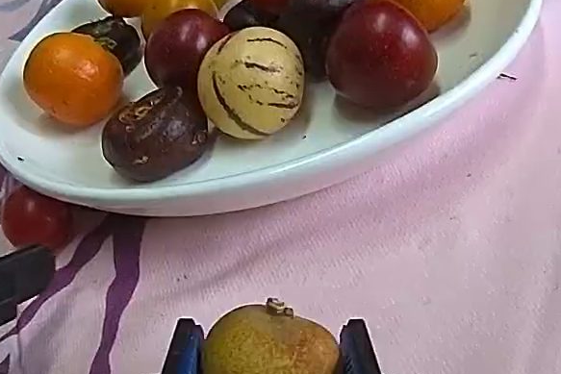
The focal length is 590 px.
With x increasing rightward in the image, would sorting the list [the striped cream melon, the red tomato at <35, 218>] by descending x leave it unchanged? Yes.
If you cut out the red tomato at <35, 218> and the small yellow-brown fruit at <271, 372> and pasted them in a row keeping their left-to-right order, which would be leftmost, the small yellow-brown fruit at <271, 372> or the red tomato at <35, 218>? The red tomato.
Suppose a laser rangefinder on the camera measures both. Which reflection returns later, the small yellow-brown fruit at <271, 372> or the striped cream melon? The striped cream melon.
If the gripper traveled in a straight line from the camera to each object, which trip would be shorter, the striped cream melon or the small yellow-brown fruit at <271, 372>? The small yellow-brown fruit.
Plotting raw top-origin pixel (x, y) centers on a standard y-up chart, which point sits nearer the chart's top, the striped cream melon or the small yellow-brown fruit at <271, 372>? The small yellow-brown fruit.
